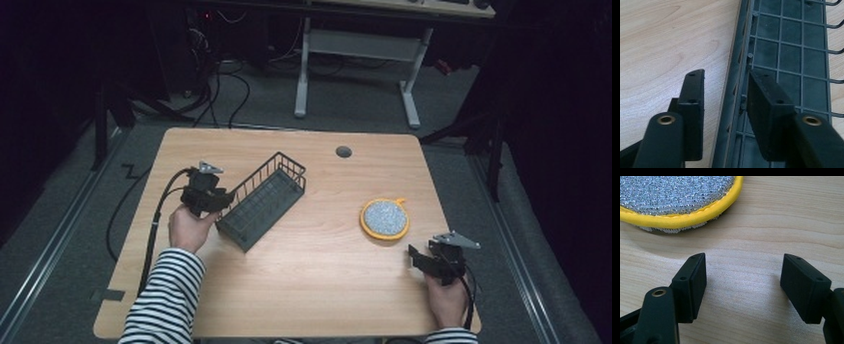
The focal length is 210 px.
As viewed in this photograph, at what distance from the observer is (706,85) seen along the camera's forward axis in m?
0.204

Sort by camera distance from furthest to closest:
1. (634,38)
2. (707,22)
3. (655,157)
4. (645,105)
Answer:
(707,22), (634,38), (645,105), (655,157)

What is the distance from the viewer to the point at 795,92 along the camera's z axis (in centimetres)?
21.1

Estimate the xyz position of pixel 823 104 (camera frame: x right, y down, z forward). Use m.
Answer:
(0.085, 0.019, 0.210)

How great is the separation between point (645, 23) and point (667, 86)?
8.0 cm

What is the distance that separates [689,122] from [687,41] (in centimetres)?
15.5

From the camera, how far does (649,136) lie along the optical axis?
2.51 inches

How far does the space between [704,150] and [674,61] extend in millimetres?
92

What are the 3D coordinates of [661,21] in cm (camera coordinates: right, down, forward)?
(-8.0, -7.0, 22.4)

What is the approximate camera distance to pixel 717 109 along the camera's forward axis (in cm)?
19.8

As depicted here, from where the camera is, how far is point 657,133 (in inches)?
2.57

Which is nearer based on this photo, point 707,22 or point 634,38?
point 634,38

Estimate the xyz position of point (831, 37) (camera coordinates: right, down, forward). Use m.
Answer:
(0.113, -0.054, 0.255)

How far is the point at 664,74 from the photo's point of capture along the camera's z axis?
0.201 meters

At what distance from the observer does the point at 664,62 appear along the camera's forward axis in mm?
206

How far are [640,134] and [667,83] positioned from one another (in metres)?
0.053

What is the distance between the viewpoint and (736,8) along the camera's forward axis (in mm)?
248

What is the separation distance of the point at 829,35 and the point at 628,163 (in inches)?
10.02

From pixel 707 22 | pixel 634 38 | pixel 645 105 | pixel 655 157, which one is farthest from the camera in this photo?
pixel 707 22

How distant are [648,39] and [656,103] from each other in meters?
0.073

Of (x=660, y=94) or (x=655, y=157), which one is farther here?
(x=660, y=94)

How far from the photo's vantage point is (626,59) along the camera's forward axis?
0.200 metres
